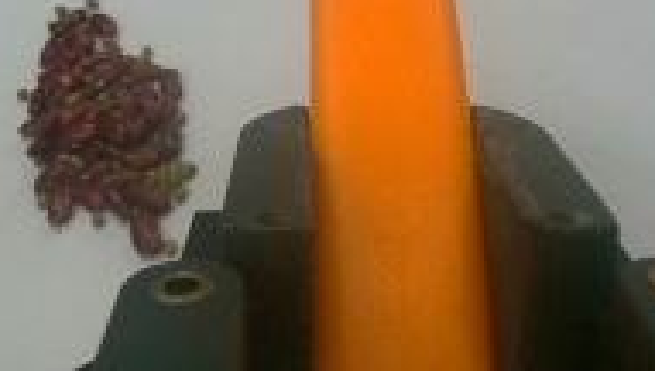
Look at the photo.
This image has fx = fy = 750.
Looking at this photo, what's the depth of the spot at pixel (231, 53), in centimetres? 27.5 centimetres
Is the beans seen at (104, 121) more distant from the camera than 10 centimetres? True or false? True
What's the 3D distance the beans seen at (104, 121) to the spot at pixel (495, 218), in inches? 8.0 inches
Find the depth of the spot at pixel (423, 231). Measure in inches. 3.5 inches
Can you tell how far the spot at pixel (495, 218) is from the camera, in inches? 3.4 inches
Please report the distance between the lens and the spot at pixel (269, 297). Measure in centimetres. 7.8 centimetres
